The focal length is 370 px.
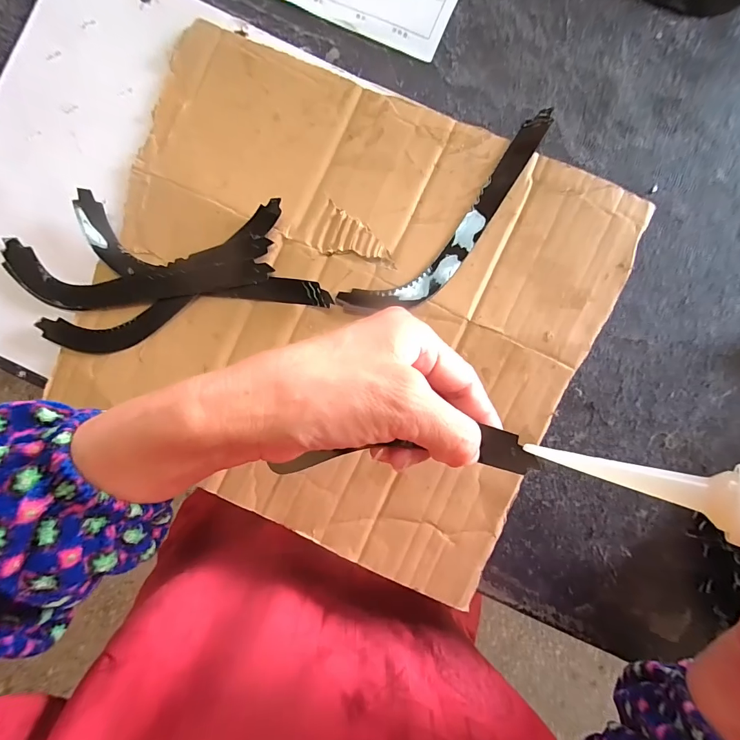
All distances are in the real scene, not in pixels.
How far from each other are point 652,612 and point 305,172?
0.427 meters

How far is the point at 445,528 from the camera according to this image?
280 millimetres

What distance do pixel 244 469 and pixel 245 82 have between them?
294mm

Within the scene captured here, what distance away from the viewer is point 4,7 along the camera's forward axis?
11.61 inches

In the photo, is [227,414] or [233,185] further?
[233,185]

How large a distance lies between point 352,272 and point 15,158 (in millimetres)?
278

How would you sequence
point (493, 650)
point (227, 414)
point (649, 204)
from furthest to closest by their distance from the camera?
point (493, 650), point (649, 204), point (227, 414)

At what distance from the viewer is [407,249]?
0.283 meters

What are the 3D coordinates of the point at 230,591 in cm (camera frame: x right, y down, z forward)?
(-10.5, 16.7, 28.2)

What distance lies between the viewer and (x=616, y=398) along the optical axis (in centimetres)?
28.2

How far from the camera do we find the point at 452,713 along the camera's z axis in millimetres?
229

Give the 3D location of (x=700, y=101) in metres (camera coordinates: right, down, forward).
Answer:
(0.252, -0.204, 0.285)

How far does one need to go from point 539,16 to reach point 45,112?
1.283 feet

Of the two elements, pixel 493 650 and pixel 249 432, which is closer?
pixel 249 432

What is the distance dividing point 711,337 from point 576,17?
0.878 ft

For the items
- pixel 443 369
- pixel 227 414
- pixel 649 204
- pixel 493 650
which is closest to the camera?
pixel 227 414

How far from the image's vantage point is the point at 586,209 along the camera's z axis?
0.277 meters

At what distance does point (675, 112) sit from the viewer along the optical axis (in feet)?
0.944

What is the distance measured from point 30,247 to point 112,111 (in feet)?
0.406

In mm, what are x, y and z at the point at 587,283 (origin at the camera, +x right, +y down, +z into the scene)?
(161, -64, 277)

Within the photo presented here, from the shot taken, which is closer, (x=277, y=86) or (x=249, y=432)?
(x=249, y=432)

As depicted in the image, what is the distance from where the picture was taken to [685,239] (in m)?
0.280

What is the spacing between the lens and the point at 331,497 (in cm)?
28.2
